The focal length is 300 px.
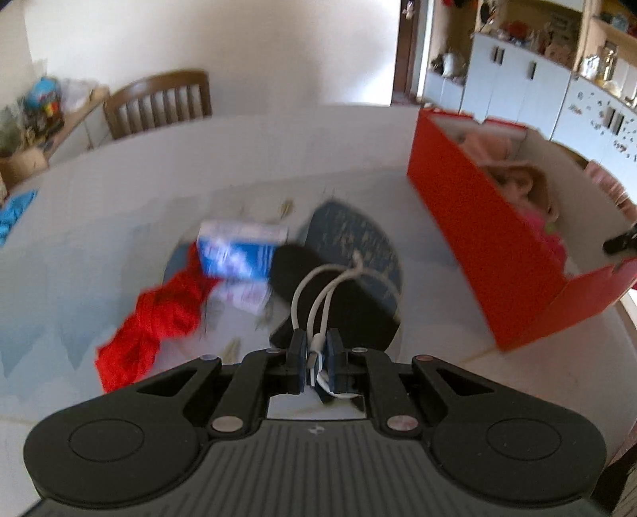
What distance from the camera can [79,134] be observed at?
0.681 metres

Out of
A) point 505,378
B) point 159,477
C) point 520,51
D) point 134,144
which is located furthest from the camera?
point 520,51

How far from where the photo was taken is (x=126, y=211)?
14.38 inches

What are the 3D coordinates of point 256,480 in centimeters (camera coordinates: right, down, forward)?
(-1.0, 3.9, 4.3)

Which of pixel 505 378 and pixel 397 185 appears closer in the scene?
pixel 505 378

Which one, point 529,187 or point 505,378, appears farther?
point 529,187

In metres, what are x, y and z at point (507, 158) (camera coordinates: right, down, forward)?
(0.281, -0.154, 0.349)

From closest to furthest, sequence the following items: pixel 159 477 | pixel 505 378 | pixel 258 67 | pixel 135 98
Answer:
pixel 159 477, pixel 505 378, pixel 135 98, pixel 258 67

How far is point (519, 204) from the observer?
308mm

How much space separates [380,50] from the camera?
3.567ft

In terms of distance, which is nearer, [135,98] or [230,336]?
[230,336]

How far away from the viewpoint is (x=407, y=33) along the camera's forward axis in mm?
2281

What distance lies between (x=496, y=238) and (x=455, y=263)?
81mm

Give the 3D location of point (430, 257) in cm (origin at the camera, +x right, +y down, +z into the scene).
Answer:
(12.6, -0.8, 30.9)

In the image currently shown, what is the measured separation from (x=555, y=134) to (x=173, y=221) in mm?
2218

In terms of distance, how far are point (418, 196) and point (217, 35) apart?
3.622 ft

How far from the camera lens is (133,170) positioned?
43.8 centimetres

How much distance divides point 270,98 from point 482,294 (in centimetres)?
124.8

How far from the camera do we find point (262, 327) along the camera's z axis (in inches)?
9.98

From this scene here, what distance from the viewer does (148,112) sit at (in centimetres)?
97.7

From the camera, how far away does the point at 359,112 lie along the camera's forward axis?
57.0cm

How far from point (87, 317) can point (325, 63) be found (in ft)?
4.283

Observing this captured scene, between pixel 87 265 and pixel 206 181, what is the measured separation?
20.7 centimetres
